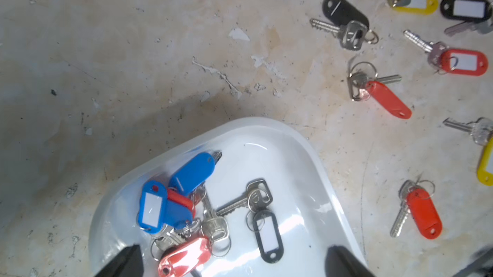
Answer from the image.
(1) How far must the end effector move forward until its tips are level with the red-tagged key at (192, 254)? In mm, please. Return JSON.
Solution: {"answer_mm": 74}
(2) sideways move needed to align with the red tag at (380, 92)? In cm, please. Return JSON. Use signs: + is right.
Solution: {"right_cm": 13.6}
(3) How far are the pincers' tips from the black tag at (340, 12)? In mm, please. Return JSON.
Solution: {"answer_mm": 225}
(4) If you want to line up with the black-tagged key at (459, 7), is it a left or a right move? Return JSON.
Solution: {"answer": "right"}
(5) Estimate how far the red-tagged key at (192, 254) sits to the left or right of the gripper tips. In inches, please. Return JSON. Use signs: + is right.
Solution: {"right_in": -1.7}
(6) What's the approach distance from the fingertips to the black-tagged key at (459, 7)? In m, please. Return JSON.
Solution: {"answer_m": 0.196}
